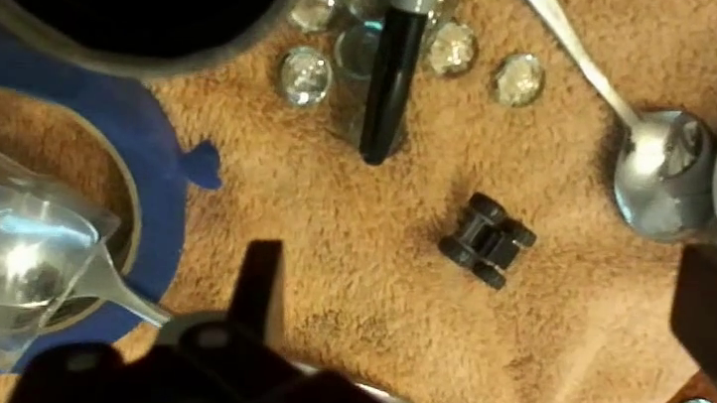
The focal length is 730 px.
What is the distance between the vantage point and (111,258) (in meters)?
0.220

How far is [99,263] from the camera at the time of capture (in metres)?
0.208

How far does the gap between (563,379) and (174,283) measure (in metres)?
0.161

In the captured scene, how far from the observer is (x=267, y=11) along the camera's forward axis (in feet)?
0.474

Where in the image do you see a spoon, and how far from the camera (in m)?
[552, 20], 0.239 m

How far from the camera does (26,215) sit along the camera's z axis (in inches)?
7.69

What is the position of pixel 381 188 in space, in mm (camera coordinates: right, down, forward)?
(8, -5, 254)

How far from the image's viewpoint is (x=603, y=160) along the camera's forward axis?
26.6cm

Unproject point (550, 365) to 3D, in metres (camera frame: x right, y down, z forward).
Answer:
(0.077, 0.066, 0.295)

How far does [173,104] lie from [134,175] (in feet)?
0.095

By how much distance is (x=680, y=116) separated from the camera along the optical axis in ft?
0.856

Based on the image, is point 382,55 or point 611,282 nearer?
point 382,55

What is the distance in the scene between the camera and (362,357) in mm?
281

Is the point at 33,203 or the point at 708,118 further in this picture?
the point at 708,118

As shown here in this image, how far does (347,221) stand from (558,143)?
0.263 feet

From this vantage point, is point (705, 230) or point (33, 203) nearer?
point (33, 203)

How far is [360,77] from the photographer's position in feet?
0.779

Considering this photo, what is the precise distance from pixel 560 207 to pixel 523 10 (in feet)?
0.248
